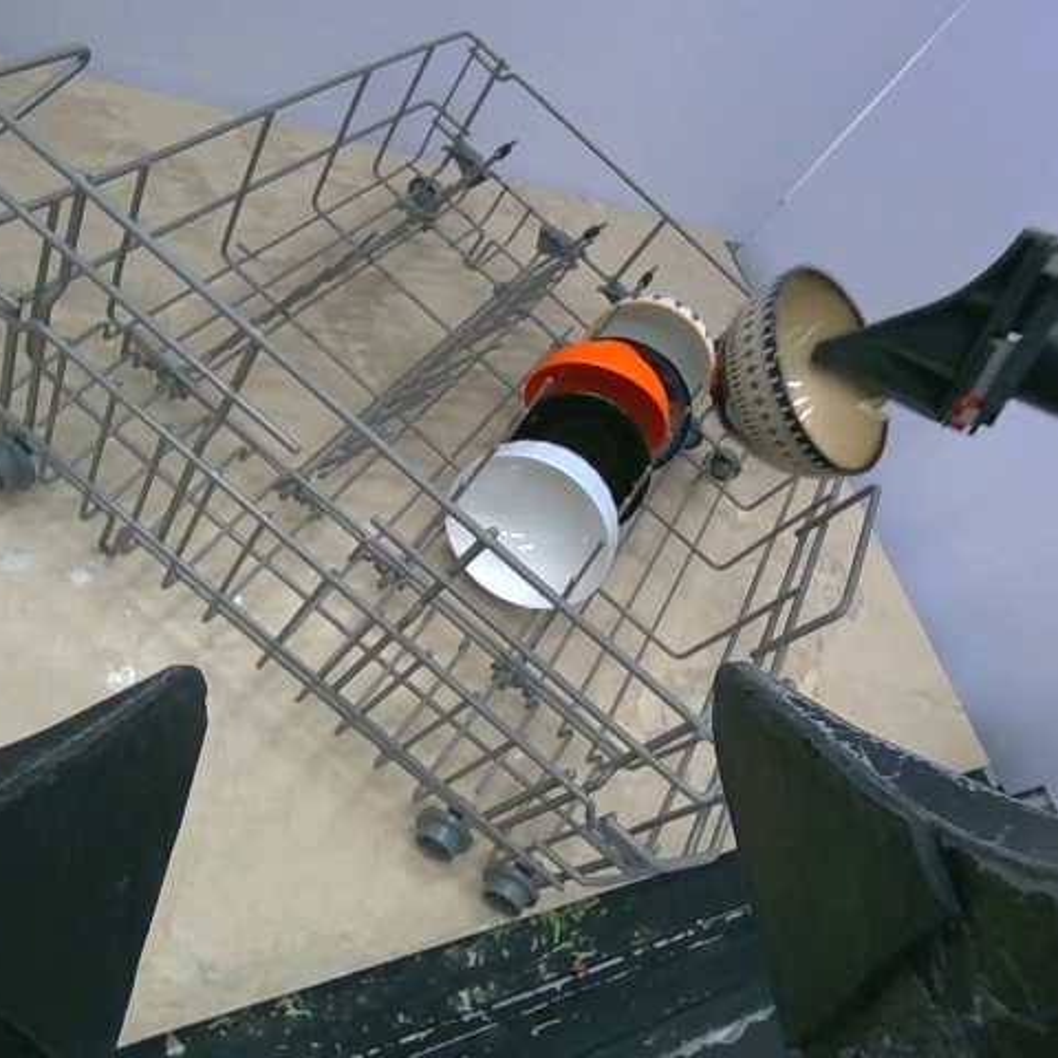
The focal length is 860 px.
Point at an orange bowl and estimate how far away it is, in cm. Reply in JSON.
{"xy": [609, 369], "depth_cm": 60.9}
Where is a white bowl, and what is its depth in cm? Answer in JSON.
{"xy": [541, 494], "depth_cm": 55.6}
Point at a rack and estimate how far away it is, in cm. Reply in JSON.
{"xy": [353, 340], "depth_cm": 69.0}
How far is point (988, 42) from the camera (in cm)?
86.7
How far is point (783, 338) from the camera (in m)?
0.454
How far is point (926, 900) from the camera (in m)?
0.074
